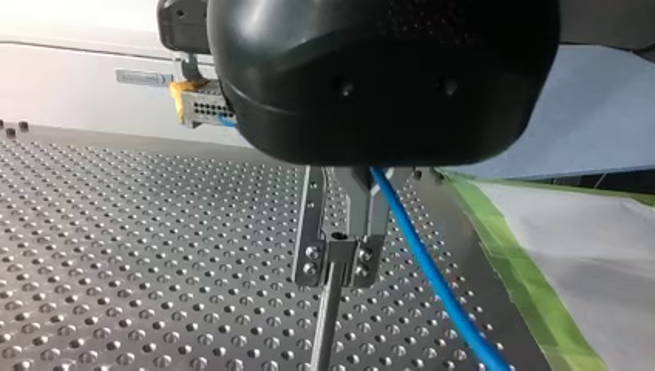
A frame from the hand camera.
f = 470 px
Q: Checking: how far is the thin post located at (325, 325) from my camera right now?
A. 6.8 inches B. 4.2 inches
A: A
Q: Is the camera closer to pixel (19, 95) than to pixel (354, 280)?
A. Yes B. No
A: B
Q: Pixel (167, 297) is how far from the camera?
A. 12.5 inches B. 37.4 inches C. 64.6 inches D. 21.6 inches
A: A
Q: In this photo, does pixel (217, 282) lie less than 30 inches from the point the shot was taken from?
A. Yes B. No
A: A
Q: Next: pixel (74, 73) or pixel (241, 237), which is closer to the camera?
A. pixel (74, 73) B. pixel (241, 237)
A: B
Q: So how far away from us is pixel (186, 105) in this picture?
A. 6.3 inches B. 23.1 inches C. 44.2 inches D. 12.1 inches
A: D
